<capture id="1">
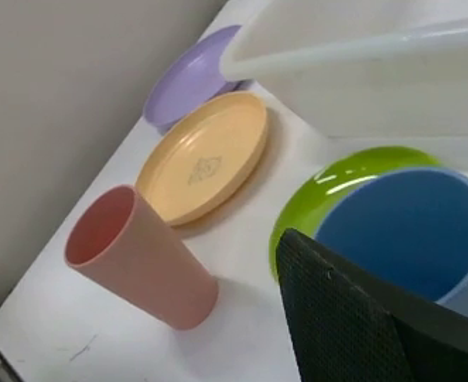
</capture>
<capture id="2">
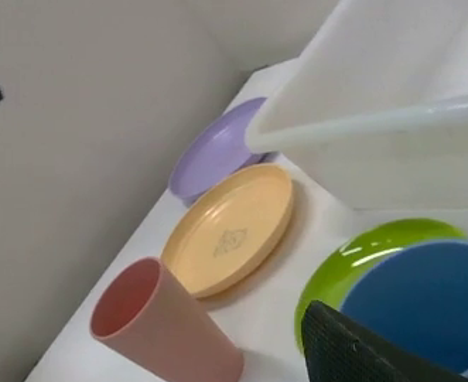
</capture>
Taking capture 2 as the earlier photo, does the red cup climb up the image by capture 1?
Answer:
Yes.
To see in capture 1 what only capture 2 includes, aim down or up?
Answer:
Up.
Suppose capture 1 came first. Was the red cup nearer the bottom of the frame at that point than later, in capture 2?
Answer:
No.
